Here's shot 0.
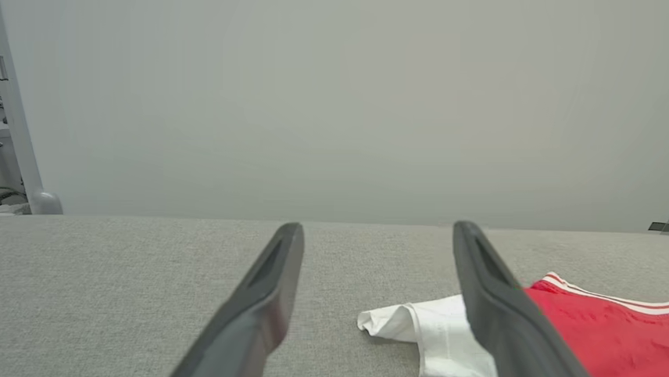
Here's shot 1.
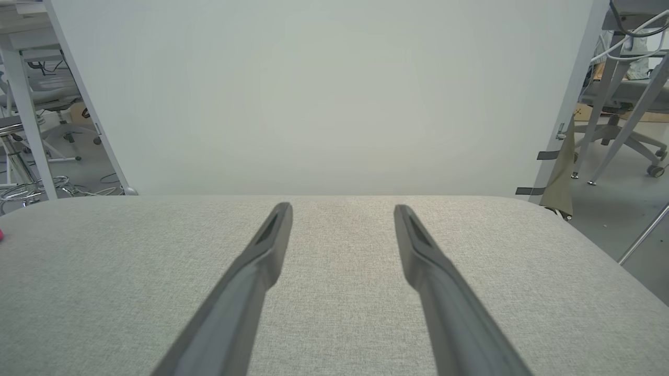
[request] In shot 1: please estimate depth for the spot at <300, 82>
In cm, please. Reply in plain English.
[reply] The camera sees the spot at <300, 82> at a depth of 58.3cm.
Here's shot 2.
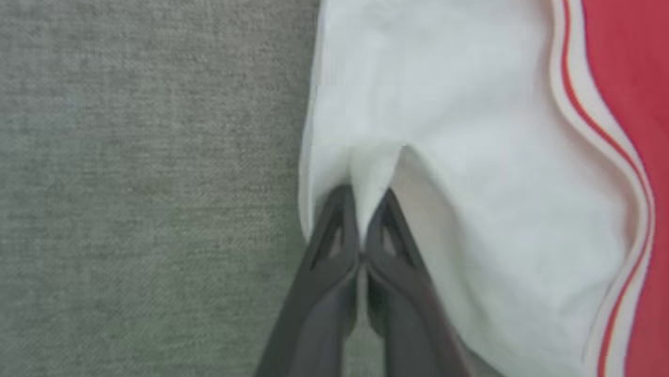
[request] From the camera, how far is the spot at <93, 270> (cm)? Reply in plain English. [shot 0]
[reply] The distance between the lens and the spot at <93, 270> is 32.0cm.
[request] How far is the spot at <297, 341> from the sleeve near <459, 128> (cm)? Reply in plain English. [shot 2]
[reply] The spot at <297, 341> and the sleeve near <459, 128> are 7.4cm apart.
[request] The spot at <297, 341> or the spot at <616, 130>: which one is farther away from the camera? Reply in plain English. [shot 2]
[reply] Between the spot at <297, 341> and the spot at <616, 130>, the one lying at greater depth is the spot at <616, 130>.
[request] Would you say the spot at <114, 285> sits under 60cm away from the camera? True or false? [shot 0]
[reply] true
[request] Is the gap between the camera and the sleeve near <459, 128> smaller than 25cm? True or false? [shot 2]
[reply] true
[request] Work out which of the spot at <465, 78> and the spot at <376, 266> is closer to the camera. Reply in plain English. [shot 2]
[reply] Of the two, the spot at <465, 78> and the spot at <376, 266>, the one nearest the camera is the spot at <376, 266>.
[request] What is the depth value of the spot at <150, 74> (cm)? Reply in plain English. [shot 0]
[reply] In camera coordinates, the spot at <150, 74> has a depth of 57.3cm.
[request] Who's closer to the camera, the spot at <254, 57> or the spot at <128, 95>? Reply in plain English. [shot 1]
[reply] Of the spot at <128, 95> and the spot at <254, 57>, the one nearer the lens is the spot at <254, 57>.
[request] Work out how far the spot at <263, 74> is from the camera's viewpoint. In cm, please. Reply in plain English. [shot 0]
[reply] The camera sees the spot at <263, 74> at a depth of 57.7cm.
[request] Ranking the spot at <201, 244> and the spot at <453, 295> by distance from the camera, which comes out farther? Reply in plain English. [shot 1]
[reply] Of the spot at <201, 244> and the spot at <453, 295>, the one with the larger depth is the spot at <201, 244>.
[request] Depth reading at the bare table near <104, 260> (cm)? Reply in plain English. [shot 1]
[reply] The bare table near <104, 260> is at a depth of 32.2cm.
